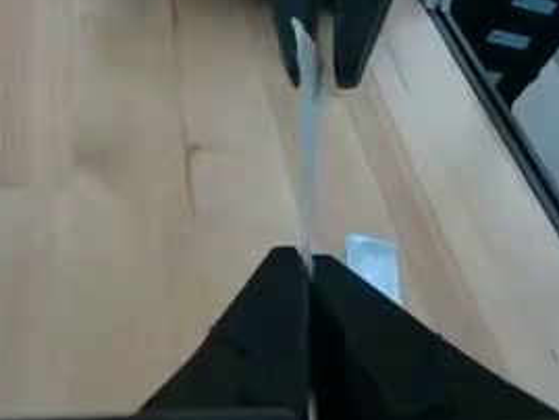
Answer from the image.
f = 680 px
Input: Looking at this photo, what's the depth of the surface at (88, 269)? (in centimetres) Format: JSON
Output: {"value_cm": 21.9}
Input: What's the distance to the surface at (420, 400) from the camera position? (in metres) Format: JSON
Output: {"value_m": 0.064}
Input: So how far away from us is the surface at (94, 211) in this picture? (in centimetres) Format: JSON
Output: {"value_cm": 23.5}
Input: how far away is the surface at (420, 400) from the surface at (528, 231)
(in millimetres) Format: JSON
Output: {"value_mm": 280}
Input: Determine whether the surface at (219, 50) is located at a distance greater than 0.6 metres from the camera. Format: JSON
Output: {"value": false}
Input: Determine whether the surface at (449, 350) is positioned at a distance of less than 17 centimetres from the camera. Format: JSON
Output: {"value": true}
